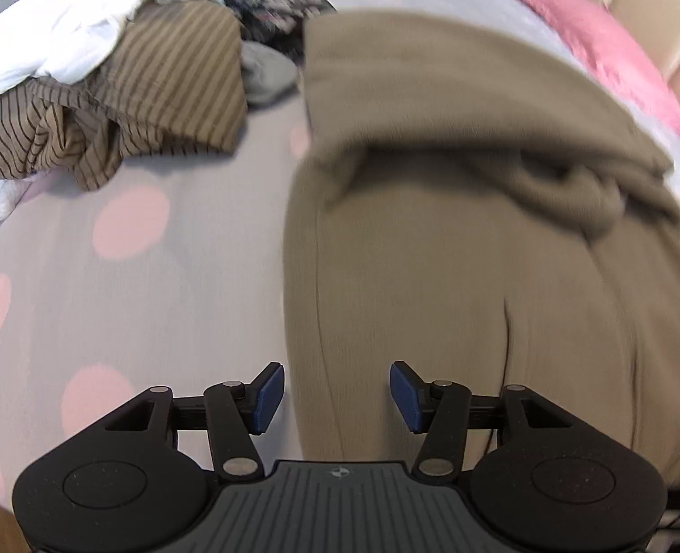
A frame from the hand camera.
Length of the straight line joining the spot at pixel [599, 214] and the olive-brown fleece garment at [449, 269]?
16.8 cm

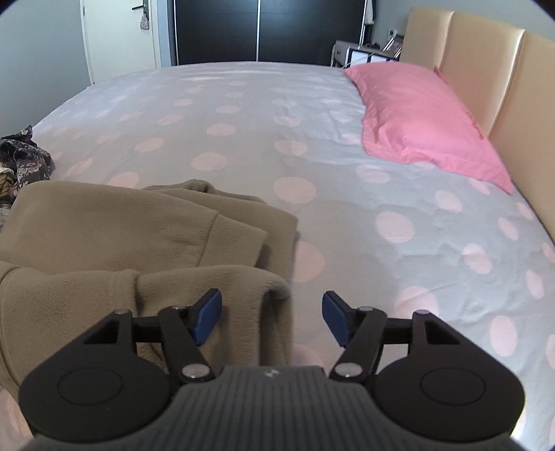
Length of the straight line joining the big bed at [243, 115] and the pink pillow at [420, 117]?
48.4 cm

